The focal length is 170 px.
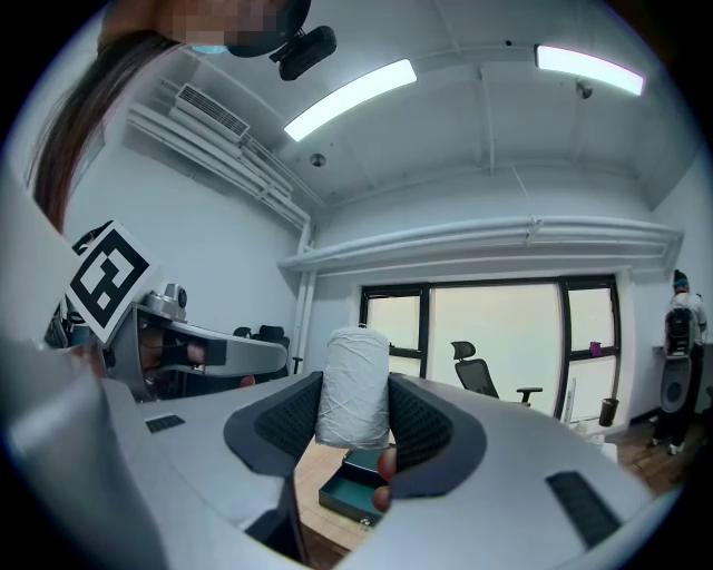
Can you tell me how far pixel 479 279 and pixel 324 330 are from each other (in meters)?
2.206

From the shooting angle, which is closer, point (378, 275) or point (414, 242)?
point (414, 242)

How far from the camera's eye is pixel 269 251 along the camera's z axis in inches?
90.47

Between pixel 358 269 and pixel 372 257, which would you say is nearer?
pixel 372 257

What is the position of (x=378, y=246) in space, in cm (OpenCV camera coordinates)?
(22.5, -45.4, 174.2)

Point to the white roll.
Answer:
[354,389]

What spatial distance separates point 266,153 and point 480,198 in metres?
2.732

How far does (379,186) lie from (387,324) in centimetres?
212.0

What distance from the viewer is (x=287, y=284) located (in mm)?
2593

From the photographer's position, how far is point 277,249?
244.2 centimetres

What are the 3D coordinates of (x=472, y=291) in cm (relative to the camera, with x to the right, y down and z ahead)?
(143.9, 2.9, 182.2)

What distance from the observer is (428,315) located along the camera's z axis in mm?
1986

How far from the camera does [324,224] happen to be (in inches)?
110.86

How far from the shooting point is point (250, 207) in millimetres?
2004

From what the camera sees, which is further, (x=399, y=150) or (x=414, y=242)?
(x=399, y=150)

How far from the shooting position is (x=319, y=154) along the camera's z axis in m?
1.603

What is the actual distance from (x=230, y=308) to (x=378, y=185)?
2751 millimetres

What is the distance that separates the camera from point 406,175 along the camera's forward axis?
2155mm

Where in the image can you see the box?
[359, 491]
